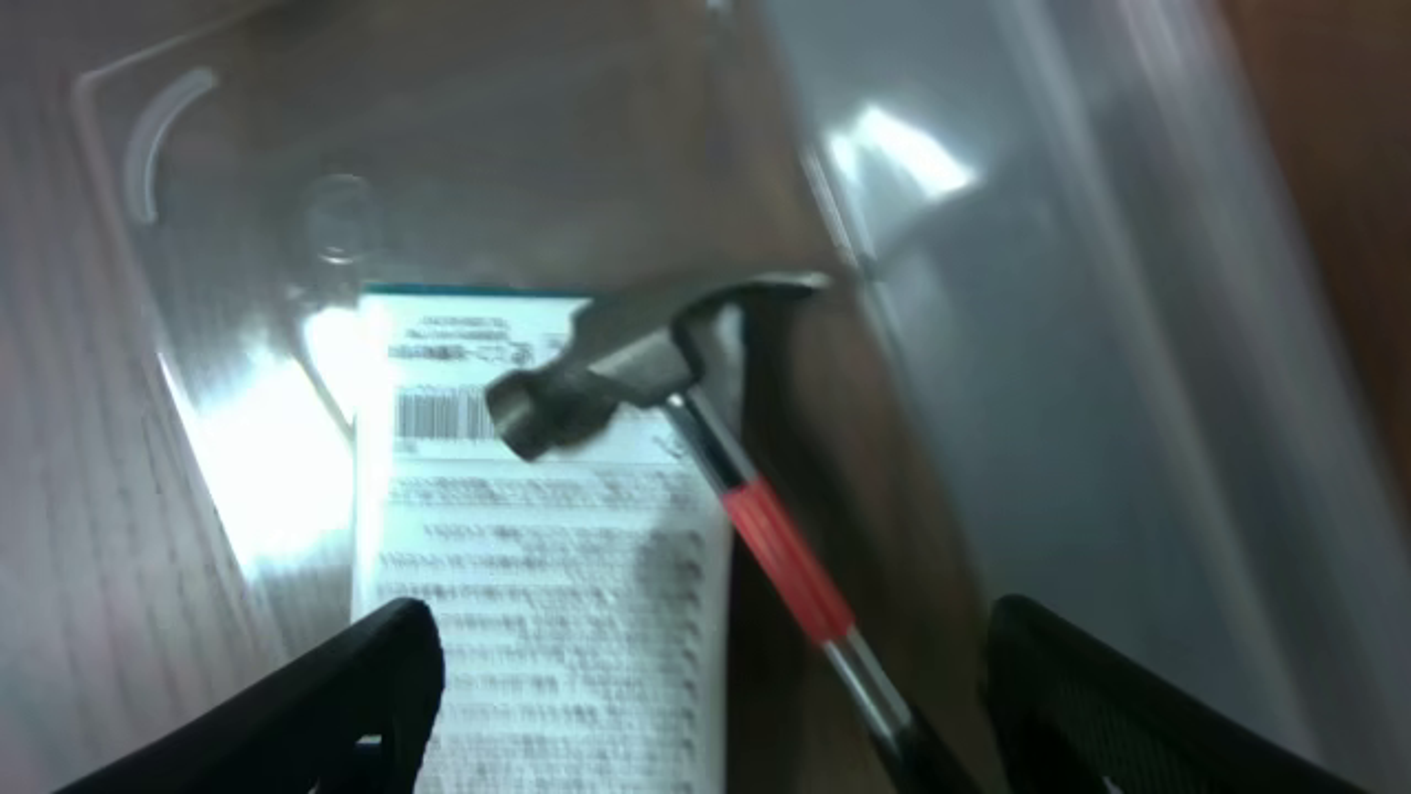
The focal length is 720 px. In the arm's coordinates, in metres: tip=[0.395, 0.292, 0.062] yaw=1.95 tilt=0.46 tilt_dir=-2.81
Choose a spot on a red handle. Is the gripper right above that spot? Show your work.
Red handle: at (772, 537)
Where the gripper would land: (694, 584)
Offset right in the picture ≈ 0.014 m
Offset up in the picture ≈ 0.011 m
Picture right, in the arm's axes = (cos(yaw), sin(yaw)) = (cos(1.95), sin(1.95)) = (-0.370, 0.929)
Picture up, in the arm's axes = (-sin(yaw), cos(yaw)) = (-0.929, -0.370)
Move = offset right × picture right + offset up × picture up = 0.014 × (-0.370, 0.929) + 0.011 × (-0.929, -0.370) = (-0.015, 0.009) m
Target = tip + move = (0.395, 0.292) + (-0.015, 0.009) = (0.380, 0.301) m
Length of the move = √((-0.015)² + 0.009²) = 0.017 m
Lined up (within 0.02 m)? 0.017 < 0.02, so yes
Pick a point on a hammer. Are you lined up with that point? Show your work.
Hammer: at (629, 362)
Where the gripper would land: (694, 584)
Offset right in the picture ≈ -0.012 m
Offset up in the picture ≈ 0.043 m
Picture right, in the arm's axes = (cos(yaw), sin(yaw)) = (cos(1.95), sin(1.95)) = (-0.370, 0.929)
Picture up, in the arm's axes = (-sin(yaw), cos(yaw)) = (-0.929, -0.370)
Move = offset right × picture right + offset up × picture up = -0.012 × (-0.370, 0.929) + 0.043 × (-0.929, -0.370) = (-0.036, -0.027) m
Target = tip + move = (0.395, 0.292) + (-0.036, -0.027) = (0.359, 0.265) m
Length of the move = √((-0.036)² + (-0.027)²) = 0.045 m
Lined up (within 0.02 m)? 0.045 ≥ 0.02, so no
